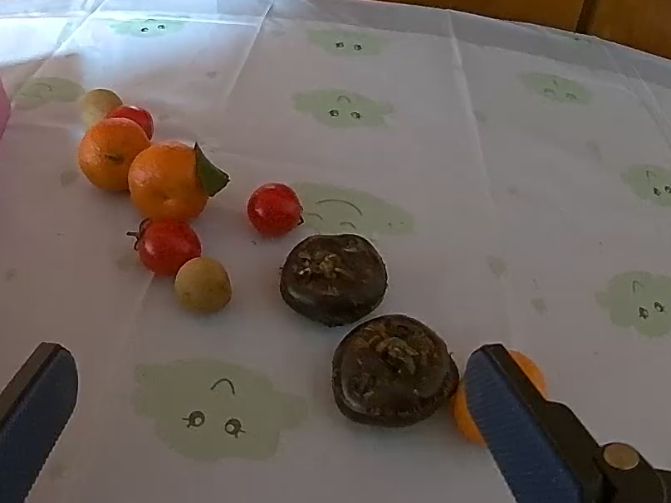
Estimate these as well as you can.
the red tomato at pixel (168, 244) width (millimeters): 27
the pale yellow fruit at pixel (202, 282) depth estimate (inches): 8
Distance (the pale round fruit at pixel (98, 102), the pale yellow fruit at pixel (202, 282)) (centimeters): 15
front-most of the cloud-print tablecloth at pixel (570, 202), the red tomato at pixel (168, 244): red tomato
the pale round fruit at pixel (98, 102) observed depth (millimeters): 299
